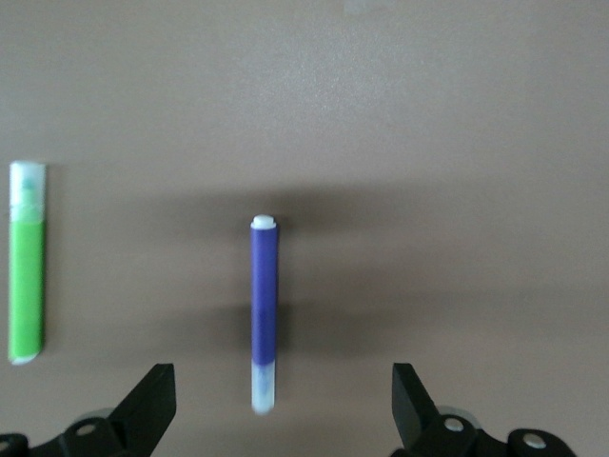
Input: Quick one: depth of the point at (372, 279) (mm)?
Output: Close to 233 mm.
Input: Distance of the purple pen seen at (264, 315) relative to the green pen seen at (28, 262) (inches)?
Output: It's about 5.9 in.
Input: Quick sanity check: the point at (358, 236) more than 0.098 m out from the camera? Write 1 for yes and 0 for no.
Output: 1
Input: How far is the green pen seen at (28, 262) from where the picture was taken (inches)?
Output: The green pen seen at (28, 262) sits about 9.0 in away.
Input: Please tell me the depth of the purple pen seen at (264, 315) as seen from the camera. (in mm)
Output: It's about 231 mm away.
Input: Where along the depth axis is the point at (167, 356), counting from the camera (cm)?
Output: The point at (167, 356) sits about 24.8 cm away.
